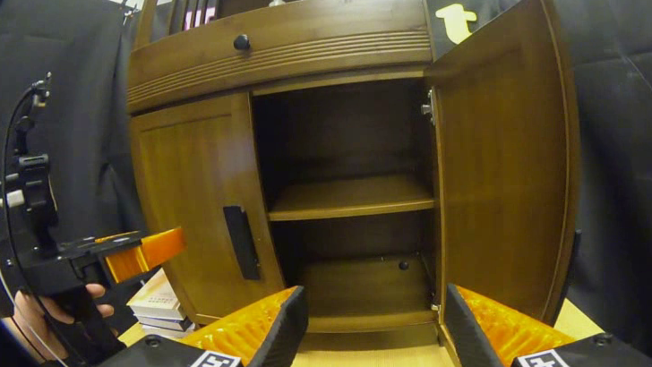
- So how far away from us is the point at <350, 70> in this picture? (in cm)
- Roughly 39.1cm from the viewpoint.
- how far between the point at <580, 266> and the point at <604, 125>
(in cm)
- They're about 56.0cm apart.
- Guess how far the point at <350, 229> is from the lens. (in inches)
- The depth is 32.4in.
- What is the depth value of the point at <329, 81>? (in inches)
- That's 15.9in.
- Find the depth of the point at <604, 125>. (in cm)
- Around 54.8cm.
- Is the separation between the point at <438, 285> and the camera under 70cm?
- yep
